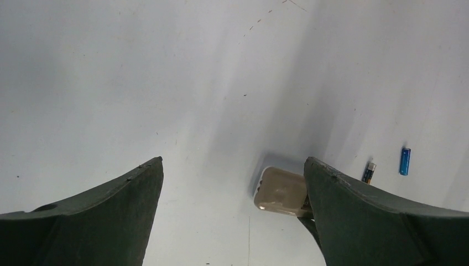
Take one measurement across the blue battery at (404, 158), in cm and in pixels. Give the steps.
True span ≈ 4.3 cm
Endpoints: (403, 175), (406, 148)
Span in the image = sqrt((406 - 403)^2 + (175 - 148)^2) = 27 px
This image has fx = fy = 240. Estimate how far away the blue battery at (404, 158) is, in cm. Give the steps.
Depth = focal length * true span / span in the image = 240 * 4.3 / 27 = 38.2 cm
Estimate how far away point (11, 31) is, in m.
0.17
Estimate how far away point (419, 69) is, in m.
0.34
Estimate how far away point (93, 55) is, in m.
0.19
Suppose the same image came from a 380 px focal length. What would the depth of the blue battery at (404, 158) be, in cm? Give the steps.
Depth = focal length * true span / span in the image = 380 * 4.3 / 27 = 60.5 cm
